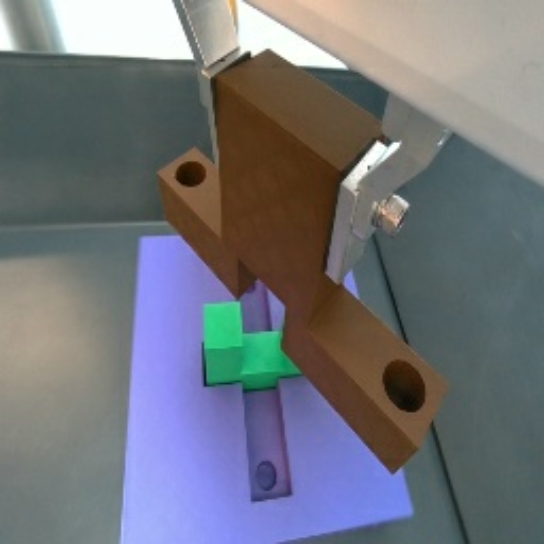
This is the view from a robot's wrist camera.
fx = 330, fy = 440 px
Along the viewing direction, how far away is point (283, 345)? Round it. Reply in plain English.
Its depth is about 7 inches.
Estimate how far from the lens point (258, 387) is. Round it. Reply in plain English.
About 13 inches from the camera.
point (353, 251) or point (141, 32) nearer to camera
Reply in plain English.
Point (353, 251), by the look of it.
What's farther from the viewpoint: point (300, 209) or point (41, 440)? Reply in plain English.
It's point (41, 440).
depth of point (451, 419)
Round it. Reply in plain English.
Somewhere near 14 inches.
Length of the straight line joining point (141, 32) and point (451, 419)? Round it. Reply in plain English.
Straight line: 19 inches.
How far would I have to move to get from point (353, 251) to point (283, 345) in a straight line? Round it. Reply in plain English.
It's about 3 inches.
